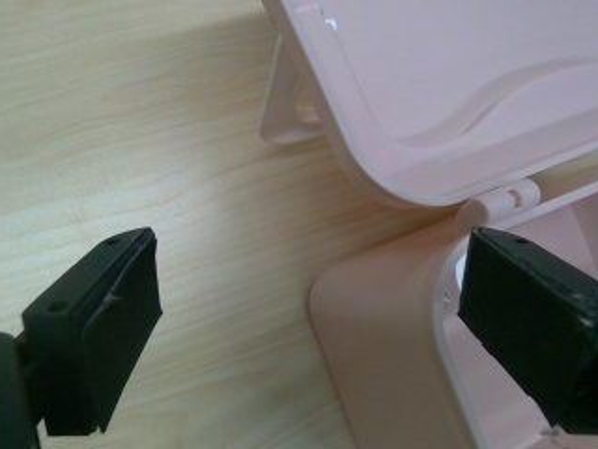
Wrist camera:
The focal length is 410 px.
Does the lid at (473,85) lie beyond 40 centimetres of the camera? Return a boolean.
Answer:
False
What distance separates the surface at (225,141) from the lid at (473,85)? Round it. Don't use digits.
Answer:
Thirteen centimetres.
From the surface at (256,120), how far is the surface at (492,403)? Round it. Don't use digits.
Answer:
Twenty-two centimetres.
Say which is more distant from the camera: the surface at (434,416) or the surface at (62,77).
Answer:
The surface at (62,77).
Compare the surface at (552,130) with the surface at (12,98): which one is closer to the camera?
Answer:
The surface at (552,130).
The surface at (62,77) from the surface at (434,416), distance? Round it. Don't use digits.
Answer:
Twenty-three centimetres.
